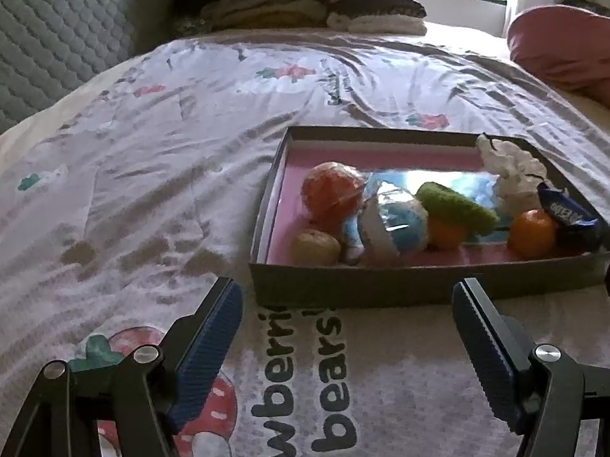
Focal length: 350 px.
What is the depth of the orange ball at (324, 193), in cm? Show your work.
Actual size ≈ 4.6 cm
Edge pixels: (302, 184), (356, 207)
Size in pixels = √((356 - 302)² + (207 - 184)²) = 59 px
Depth = focal length × actual size / size in pixels = 350 × 4.6 / 59 = 27.3 cm
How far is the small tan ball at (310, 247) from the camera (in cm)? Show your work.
Actual size ≈ 3.4 cm
Edge pixels: (290, 247), (340, 247)
Size in pixels = 340 - 290 = 50 px
Depth = focal length × actual size / size in pixels = 350 × 3.4 / 50 = 23.8 cm
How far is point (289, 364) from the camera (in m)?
0.18
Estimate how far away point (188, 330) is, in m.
0.08
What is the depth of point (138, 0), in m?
0.88
